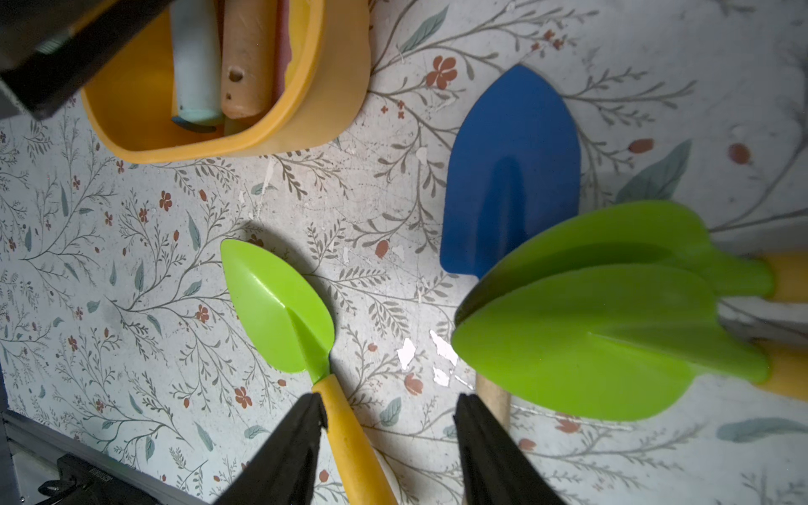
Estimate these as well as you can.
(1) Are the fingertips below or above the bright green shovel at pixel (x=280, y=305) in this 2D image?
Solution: The fingertips appear below the bright green shovel at pixel (x=280, y=305) in the 2D image.
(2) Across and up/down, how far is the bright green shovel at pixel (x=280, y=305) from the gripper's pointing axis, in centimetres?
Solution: It's 8.1 centimetres to the left and 3.8 centimetres down.
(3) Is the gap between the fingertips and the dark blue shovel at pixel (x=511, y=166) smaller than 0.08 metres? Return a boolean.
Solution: False
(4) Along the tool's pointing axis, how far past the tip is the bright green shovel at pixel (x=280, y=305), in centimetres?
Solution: Looks like 10.2 centimetres.
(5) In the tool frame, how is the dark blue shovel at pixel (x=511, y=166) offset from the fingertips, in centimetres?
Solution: The fingertips will meet the dark blue shovel at pixel (x=511, y=166) after a gripper-frame move of 5.8 centimetres to the right, 5.9 centimetres up and 7.9 centimetres forward.
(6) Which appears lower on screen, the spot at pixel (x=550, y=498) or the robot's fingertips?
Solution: In the image, the spot at pixel (x=550, y=498) appears lower than the robot's fingertips.
